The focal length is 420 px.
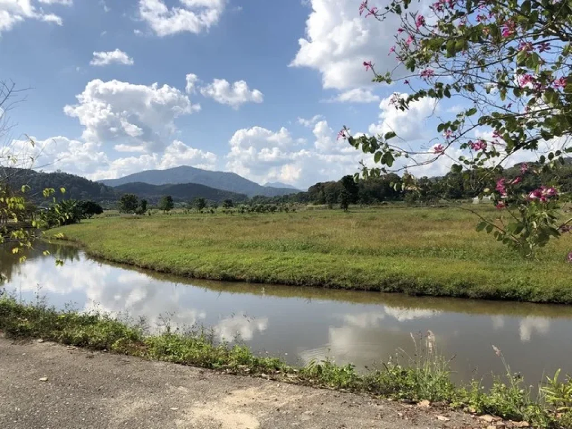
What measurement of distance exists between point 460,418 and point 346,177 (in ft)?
244

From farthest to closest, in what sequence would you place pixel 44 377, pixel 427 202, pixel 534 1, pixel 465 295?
1. pixel 465 295
2. pixel 44 377
3. pixel 427 202
4. pixel 534 1

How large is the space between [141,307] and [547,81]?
47.2ft

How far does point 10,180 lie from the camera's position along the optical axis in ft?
25.7

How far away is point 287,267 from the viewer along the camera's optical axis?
1919 centimetres

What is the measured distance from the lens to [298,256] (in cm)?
2100

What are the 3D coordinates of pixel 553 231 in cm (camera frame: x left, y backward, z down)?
(-168, -263, 11)

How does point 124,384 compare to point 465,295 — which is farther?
point 465,295

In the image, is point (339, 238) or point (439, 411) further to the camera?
point (339, 238)

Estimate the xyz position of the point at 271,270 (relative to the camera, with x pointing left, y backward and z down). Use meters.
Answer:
(0.67, -19.08, 2.56)

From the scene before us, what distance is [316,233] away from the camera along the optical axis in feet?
97.6

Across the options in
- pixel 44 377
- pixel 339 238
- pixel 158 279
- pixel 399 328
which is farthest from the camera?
pixel 339 238

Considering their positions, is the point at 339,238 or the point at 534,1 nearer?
the point at 534,1

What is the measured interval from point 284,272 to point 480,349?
10157 millimetres

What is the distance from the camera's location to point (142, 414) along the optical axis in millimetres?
4609

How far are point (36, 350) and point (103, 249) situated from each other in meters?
25.5

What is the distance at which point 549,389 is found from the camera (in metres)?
4.75

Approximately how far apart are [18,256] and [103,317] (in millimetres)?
26335

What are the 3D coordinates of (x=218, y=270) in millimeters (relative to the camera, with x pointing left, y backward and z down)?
(3280, -20219, 2686)

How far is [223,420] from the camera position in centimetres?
448

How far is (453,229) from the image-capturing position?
30750mm

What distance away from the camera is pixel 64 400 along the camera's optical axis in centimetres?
491

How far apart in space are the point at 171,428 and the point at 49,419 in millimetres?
1337
